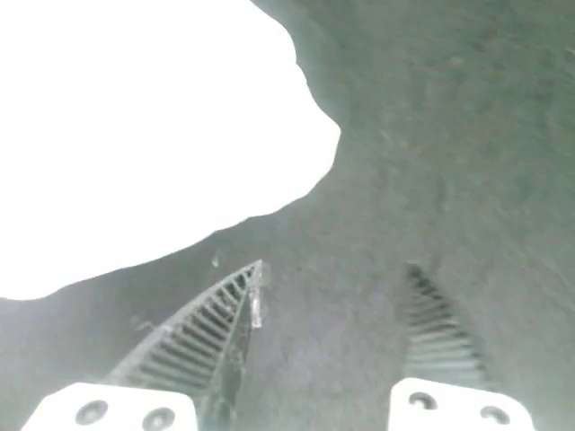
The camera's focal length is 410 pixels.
(1) Under 3 inches from the camera, pixel <301, 347>?
[A] No
[B] Yes
Solution: A
(2) How far away does pixel <445, 53> sit from the point where this was shot?
[A] 14.0 inches
[B] 7.3 inches
Solution: B
(3) How far is pixel <317, 327> from where the picture was taken?
[A] 16.2 inches
[B] 7.8 inches
Solution: B
(4) Range to pixel <377, 95>?
[A] 7.4 inches
[B] 15.4 inches
Solution: A
(5) Work out how far pixel <446, 148> is from the camera's viewpoint.
[A] 7.5 inches
[B] 11.5 inches
Solution: A
(6) Q: distance between pixel <445, 53> and pixel <500, 123>?
[A] 1.6 inches
[B] 0.8 inches
[C] 3.2 inches
Solution: A
